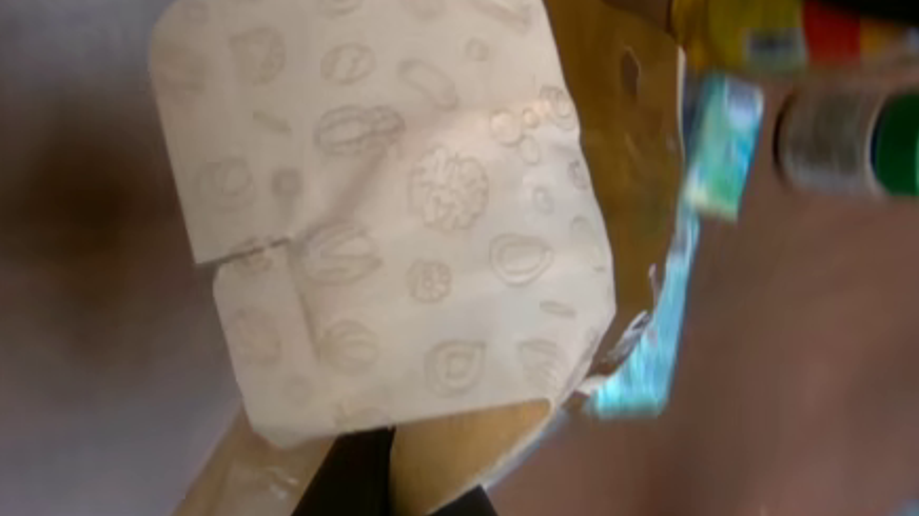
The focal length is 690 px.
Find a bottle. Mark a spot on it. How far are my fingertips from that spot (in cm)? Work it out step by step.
Where the fingertips would meet: at (383, 448), depth ~ 9.5 cm
Bottle: at (867, 142), depth ~ 40.6 cm
Forward = object depth - fingertip depth = 40.6 - 9.5 = 31.1 cm
Right of the fingertips ~ 28.7 cm
Down from the fingertips ~ -7.2 cm
Distance = sqrt(forward**2 + right**2 + down**2) = sqrt(31.1**2 + 28.7**2 + (-7.2)**2) = 42.9 cm
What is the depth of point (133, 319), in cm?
27.0
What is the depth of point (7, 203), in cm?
24.1
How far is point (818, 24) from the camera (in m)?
0.318
